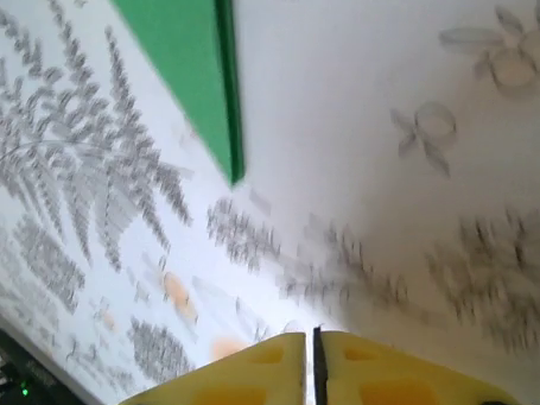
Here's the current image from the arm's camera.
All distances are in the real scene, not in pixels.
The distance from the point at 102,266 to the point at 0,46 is 8.3 centimetres.
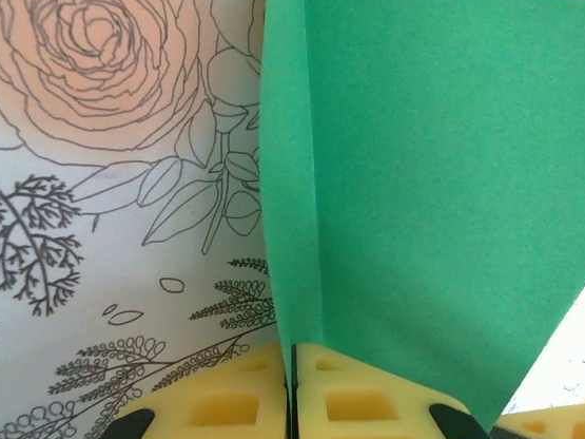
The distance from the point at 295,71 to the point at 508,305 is 6.9 centimetres.
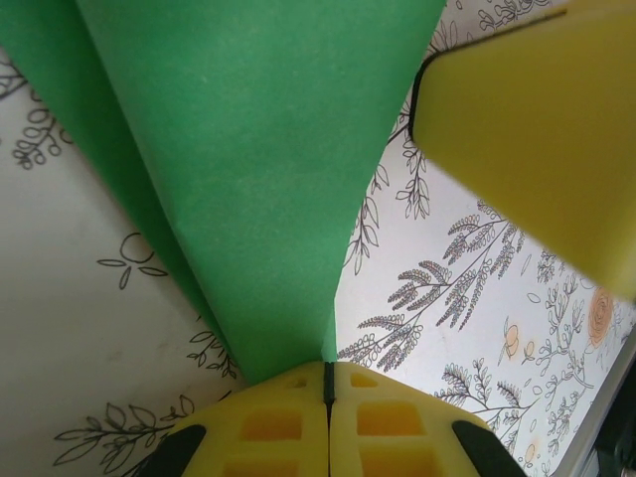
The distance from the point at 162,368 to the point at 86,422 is 1.4 centimetres.
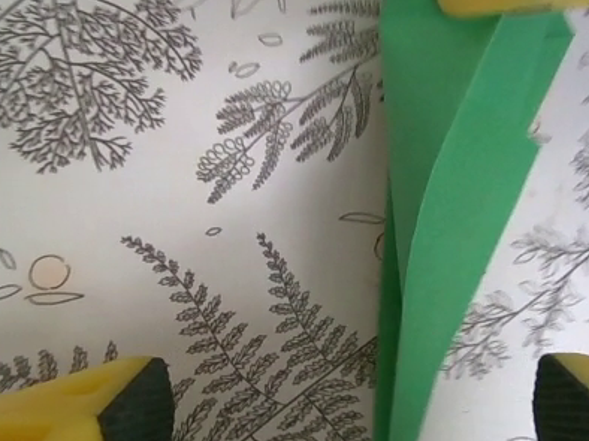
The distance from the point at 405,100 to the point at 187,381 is 7.3 centimetres.
